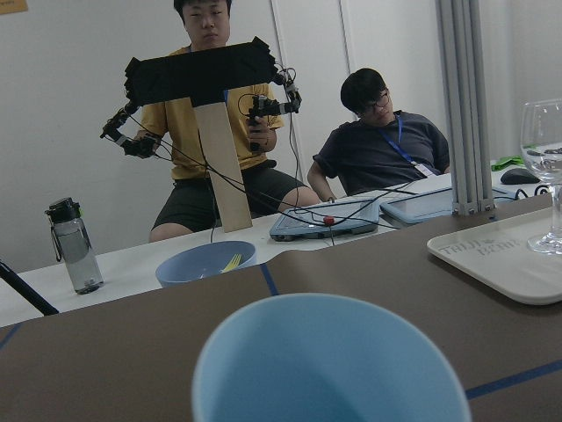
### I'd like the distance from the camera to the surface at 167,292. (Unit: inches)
25.8 inches.

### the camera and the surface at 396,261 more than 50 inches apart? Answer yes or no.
No.

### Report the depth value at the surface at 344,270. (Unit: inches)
24.1 inches.

